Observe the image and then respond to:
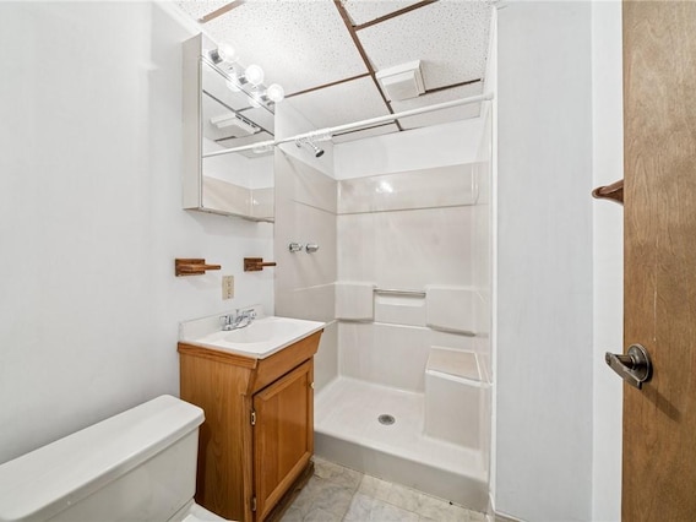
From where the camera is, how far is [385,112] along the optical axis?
78.4 inches

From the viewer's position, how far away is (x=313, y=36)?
1264mm

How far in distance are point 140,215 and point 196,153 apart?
1.17 feet

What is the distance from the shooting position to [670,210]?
46cm

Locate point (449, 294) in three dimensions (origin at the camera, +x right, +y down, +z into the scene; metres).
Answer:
(0.78, 0.26, 2.10)

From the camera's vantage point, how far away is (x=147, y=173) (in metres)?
1.07

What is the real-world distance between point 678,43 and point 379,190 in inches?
75.3

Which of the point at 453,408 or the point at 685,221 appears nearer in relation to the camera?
the point at 685,221

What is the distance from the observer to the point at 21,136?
753 millimetres

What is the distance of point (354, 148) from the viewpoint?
2.41m

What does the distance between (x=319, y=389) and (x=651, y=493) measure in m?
1.90

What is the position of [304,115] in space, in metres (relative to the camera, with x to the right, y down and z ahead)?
(-0.34, -1.11, 2.02)

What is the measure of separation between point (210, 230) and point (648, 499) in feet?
5.21

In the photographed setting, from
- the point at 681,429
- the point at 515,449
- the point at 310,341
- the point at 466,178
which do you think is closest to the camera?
the point at 681,429

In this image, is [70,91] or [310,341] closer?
[70,91]

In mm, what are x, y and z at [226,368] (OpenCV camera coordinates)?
(-499, 436, 1074)

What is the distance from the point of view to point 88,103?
0.89 m

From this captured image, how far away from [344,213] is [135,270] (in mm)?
1700

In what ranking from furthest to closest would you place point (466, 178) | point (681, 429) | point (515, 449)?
point (466, 178) → point (515, 449) → point (681, 429)

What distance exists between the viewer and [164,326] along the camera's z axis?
1119 mm

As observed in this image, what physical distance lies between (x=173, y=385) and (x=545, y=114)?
6.05ft

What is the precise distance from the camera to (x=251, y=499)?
1.07 meters

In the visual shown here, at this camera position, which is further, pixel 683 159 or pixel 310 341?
pixel 310 341
